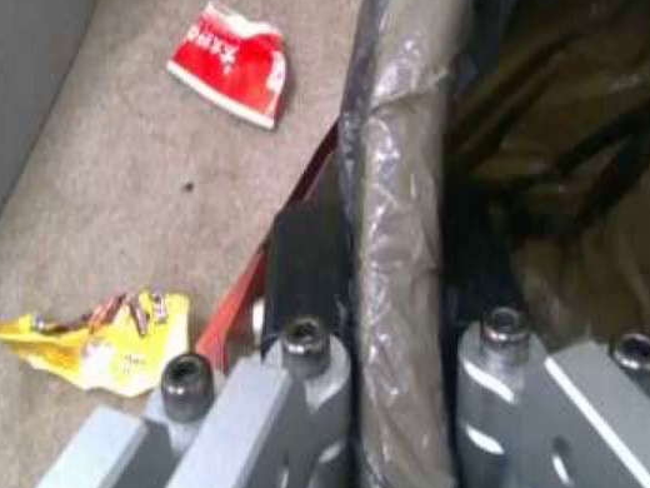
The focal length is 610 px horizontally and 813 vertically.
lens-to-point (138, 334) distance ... 65.5 centimetres
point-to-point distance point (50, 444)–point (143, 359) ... 10.9 centimetres
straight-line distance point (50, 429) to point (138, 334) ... 11.1 centimetres
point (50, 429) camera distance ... 64.2 centimetres
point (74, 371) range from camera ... 66.0 centimetres
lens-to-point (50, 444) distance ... 63.6 centimetres
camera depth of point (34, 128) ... 79.8 centimetres
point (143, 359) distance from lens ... 64.8 centimetres
